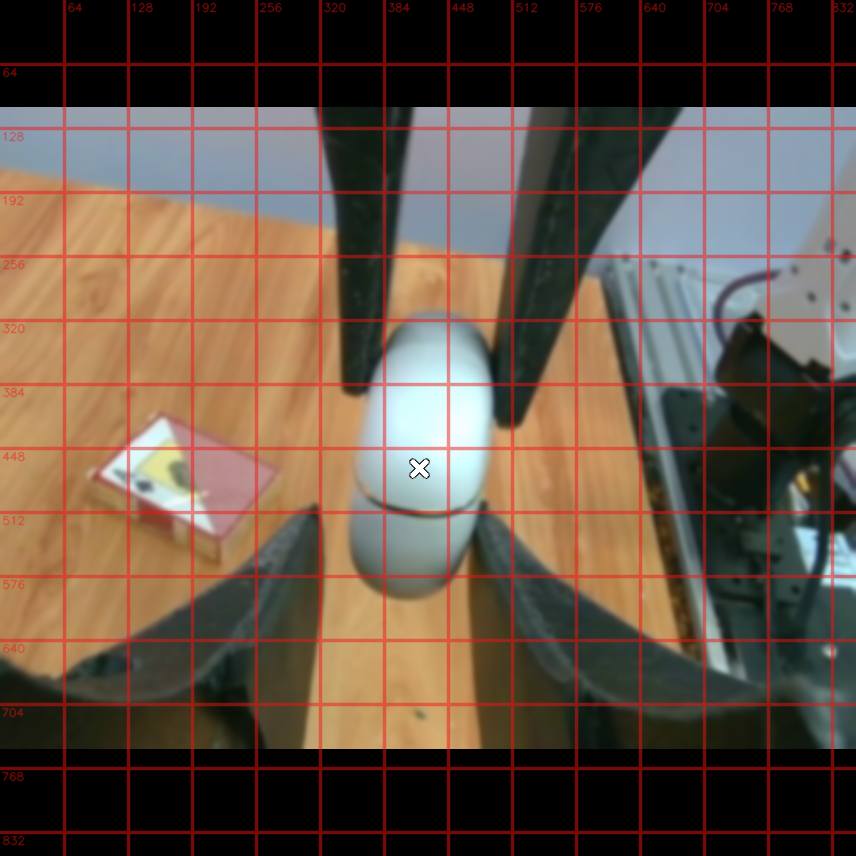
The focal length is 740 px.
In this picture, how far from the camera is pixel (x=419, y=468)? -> approx. 0.113 meters
